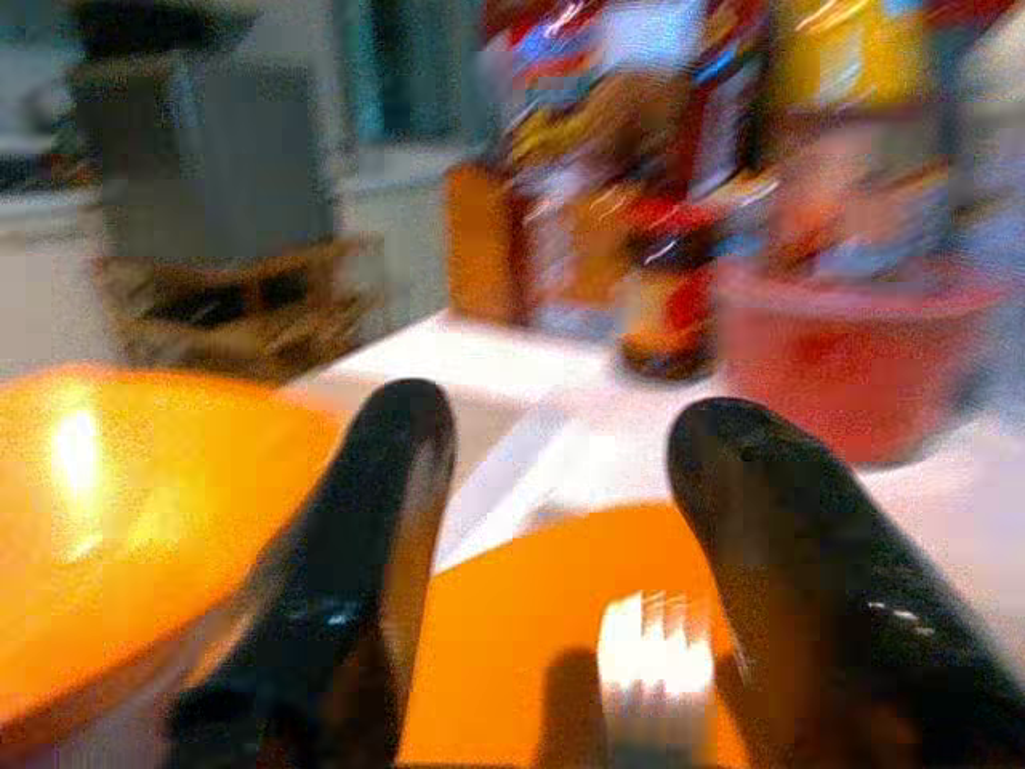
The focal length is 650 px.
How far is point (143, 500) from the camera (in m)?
0.243
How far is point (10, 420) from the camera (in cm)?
24.5
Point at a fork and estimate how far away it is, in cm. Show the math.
Location: (638, 700)
Opposite edges: (601, 680), (711, 680)
Size in the image = 711 - 601 = 110 px
True size ≈ 2.5 cm
Distance = focal length * true size / size in the image = 650 * 2.5 / 110 = 14.8 cm
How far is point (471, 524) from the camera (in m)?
0.289
